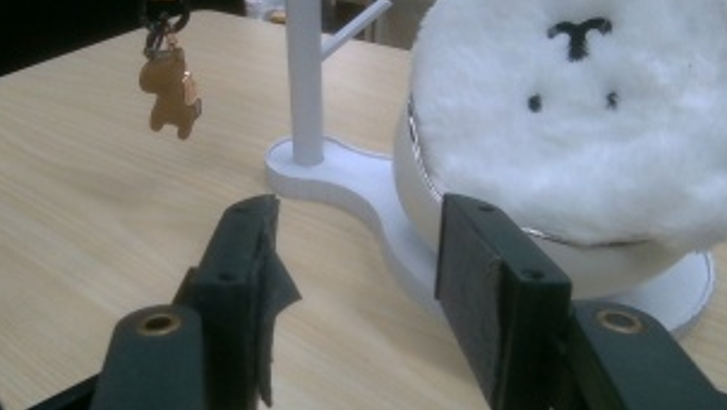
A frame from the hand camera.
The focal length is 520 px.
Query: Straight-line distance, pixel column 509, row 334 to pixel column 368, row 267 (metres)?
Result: 0.209 metres
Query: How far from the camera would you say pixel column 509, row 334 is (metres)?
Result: 0.072 metres
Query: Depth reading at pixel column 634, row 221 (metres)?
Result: 0.177 metres
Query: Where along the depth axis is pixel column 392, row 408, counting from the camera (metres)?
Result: 0.214 metres
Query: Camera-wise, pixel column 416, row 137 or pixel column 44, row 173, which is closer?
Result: pixel column 416, row 137
